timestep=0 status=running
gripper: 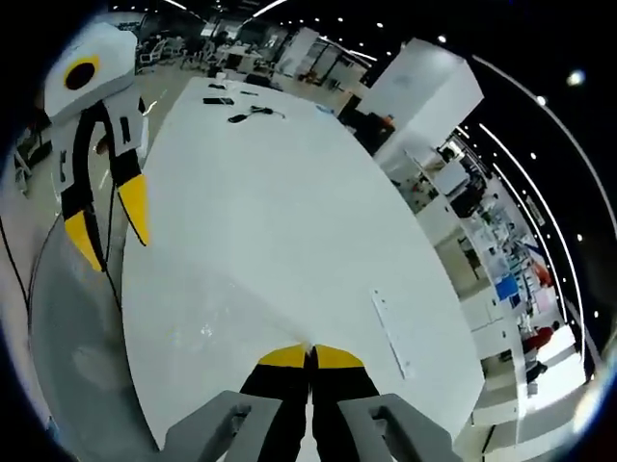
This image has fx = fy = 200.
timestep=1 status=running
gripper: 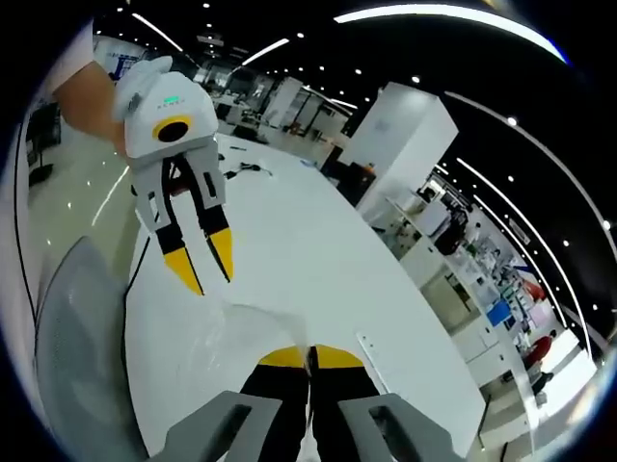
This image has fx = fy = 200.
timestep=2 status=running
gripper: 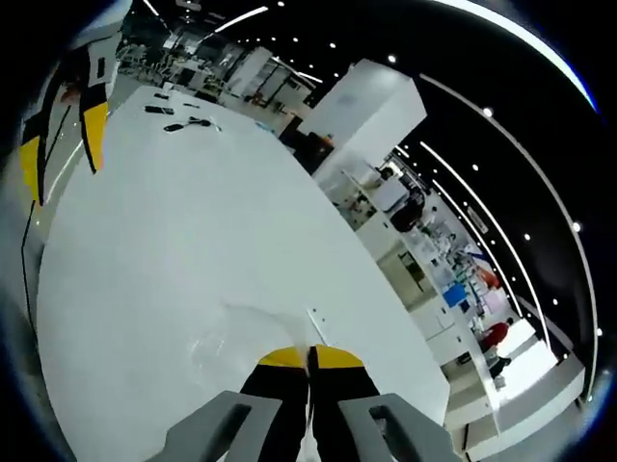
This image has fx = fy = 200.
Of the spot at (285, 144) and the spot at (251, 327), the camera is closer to the spot at (251, 327).
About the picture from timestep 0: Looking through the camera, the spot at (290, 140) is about 81 centimeters away.
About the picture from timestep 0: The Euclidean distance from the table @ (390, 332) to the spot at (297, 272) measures 30 centimeters.
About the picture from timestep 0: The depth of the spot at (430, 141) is 236 centimeters.
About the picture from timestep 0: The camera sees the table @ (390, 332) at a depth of 49 centimeters.
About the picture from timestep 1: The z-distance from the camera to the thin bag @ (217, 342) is 35 centimeters.
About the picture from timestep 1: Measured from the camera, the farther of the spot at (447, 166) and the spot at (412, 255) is the spot at (447, 166).
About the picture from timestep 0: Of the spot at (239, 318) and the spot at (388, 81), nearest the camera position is the spot at (239, 318).
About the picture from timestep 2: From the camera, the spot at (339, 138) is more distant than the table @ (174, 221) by 212 centimeters.
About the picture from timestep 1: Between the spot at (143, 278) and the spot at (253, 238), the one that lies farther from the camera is the spot at (253, 238).
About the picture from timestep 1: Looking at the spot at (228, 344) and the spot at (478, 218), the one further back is the spot at (478, 218).
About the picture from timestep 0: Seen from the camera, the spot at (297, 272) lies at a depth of 46 centimeters.
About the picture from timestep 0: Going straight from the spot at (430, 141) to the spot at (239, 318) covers 329 centimeters.
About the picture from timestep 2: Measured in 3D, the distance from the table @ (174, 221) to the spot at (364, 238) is 232 centimeters.
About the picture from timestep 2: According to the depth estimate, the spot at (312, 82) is 455 centimeters from the camera.
